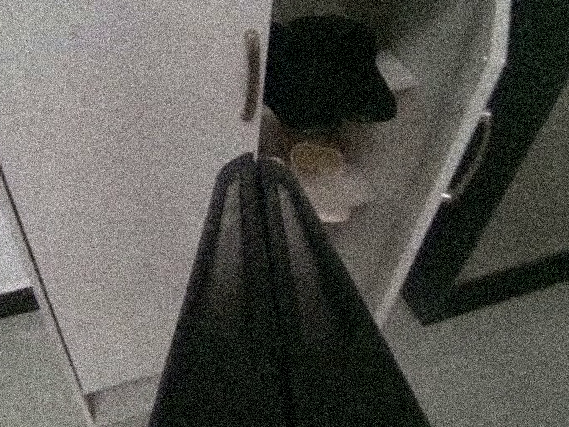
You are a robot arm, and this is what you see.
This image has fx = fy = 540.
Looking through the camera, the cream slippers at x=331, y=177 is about 84.3 cm away.
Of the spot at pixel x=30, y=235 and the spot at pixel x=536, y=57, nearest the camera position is the spot at pixel x=30, y=235.
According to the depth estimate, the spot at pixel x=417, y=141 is 71.5 cm from the camera.
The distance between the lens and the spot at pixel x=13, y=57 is 36.7 cm.
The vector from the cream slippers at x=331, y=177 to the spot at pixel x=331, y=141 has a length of 7.9 cm.
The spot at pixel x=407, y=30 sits 68.7 cm from the camera.
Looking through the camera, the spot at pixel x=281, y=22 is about 78.4 cm away.
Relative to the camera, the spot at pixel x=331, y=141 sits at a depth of 89.2 cm.
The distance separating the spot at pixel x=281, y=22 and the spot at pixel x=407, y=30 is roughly 18.8 cm.
